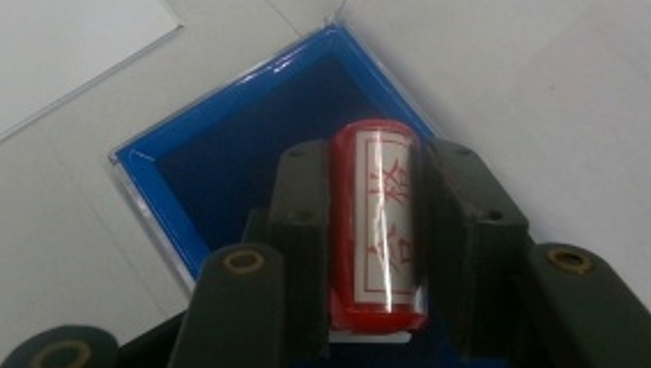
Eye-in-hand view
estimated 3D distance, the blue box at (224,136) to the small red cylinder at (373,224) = 73 mm
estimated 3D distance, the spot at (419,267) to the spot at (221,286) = 42 mm
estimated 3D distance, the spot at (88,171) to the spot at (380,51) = 108 mm
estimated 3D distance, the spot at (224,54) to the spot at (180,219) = 66 mm
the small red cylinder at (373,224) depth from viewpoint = 94 mm
